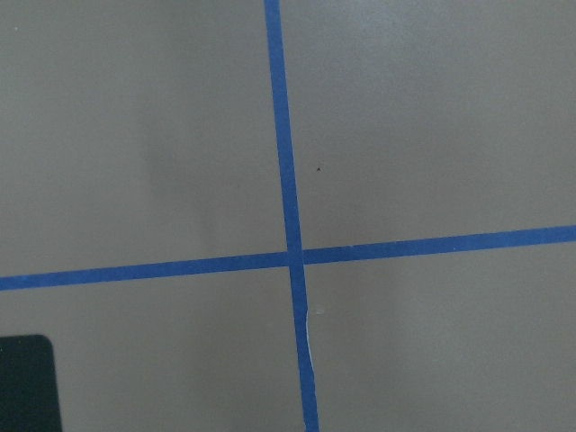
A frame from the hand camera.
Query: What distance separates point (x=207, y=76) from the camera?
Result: I'd estimate 28.1 cm.
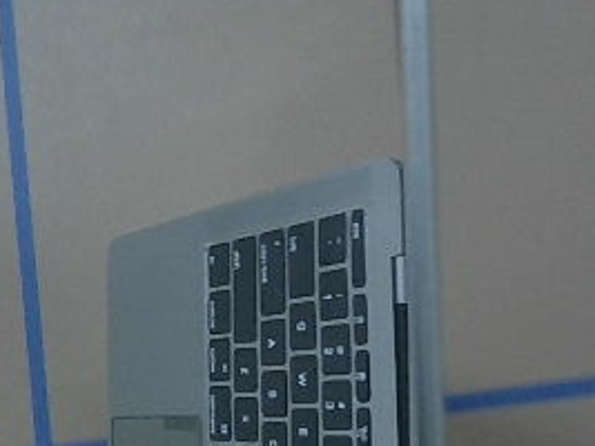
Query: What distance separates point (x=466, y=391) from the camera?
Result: I'd estimate 52.3 cm.
